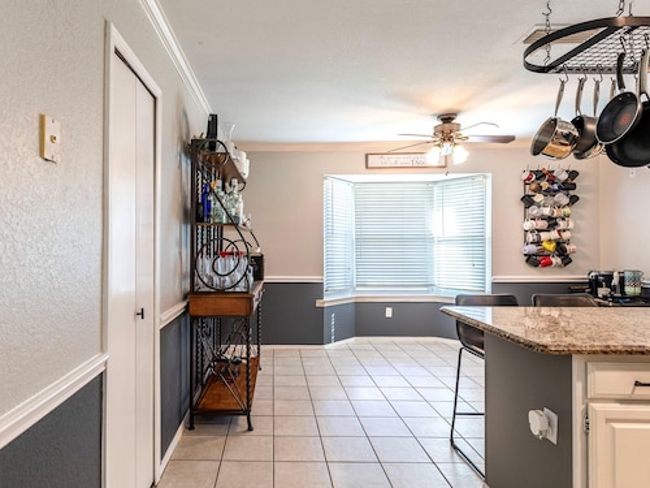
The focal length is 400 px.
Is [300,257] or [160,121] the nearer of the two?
[160,121]

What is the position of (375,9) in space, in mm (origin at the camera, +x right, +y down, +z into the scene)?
(257, -1205, 2097)

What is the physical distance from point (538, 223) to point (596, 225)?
687mm

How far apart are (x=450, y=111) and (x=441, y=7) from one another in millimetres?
1640

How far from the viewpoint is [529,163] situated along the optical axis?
475 centimetres

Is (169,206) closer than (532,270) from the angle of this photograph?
Yes

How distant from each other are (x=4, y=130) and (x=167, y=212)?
1402 millimetres

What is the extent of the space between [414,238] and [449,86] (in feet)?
8.03

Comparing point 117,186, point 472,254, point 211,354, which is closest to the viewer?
point 117,186

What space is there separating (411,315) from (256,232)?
87.6 inches

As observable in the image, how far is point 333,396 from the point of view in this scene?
3240 millimetres

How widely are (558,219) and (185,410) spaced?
4.37 metres

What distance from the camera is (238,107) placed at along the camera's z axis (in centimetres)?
348

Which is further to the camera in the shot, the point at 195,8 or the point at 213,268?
the point at 213,268

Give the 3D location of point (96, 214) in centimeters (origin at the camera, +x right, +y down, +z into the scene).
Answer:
(-78, -10, 136)

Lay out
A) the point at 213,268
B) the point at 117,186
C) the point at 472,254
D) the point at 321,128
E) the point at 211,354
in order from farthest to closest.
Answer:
the point at 472,254 → the point at 321,128 → the point at 211,354 → the point at 213,268 → the point at 117,186

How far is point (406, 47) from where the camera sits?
249 cm

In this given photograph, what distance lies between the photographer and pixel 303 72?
2810 millimetres

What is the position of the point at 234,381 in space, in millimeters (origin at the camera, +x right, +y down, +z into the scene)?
(-649, 991, 2813)

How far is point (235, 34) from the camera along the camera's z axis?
91.1 inches

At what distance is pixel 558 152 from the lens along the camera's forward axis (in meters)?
2.10

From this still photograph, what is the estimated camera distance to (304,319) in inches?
184

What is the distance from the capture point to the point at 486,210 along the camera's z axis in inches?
188
